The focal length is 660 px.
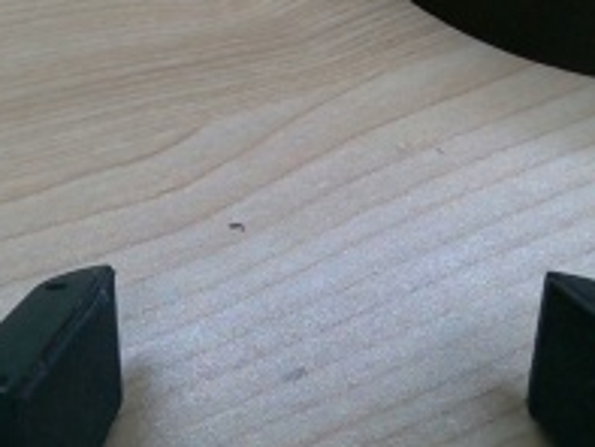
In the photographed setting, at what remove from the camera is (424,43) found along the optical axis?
0.514ft

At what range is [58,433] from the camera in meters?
0.068

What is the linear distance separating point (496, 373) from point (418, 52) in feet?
0.253

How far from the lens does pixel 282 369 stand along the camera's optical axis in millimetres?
111

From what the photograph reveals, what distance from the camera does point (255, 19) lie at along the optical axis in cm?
15.8

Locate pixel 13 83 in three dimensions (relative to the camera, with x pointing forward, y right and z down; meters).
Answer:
(0.144, -0.062, -0.031)

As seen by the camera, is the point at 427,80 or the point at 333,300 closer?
the point at 333,300

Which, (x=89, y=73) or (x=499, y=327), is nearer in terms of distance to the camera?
(x=499, y=327)

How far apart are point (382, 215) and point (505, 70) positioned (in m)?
0.051

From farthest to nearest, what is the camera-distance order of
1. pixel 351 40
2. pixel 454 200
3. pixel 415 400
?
pixel 351 40
pixel 454 200
pixel 415 400

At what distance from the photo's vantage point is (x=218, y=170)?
0.133 m

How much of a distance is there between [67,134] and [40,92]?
14 mm

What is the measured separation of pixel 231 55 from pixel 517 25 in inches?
2.50

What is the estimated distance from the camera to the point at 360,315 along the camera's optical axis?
0.118 meters

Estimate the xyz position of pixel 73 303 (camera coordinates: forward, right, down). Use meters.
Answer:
(0.080, -0.028, 0.010)

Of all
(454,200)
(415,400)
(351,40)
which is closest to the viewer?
(415,400)

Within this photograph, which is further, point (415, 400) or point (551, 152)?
point (551, 152)

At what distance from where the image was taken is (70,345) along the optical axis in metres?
0.073

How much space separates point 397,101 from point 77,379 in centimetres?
9.7

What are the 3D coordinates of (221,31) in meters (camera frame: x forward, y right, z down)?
(0.155, -0.018, -0.044)

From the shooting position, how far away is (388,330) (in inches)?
4.59

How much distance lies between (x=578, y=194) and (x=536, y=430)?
0.051m

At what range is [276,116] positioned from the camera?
14.2 cm
